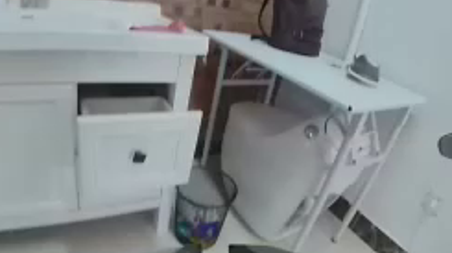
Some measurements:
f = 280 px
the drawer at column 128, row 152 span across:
28.5 centimetres.
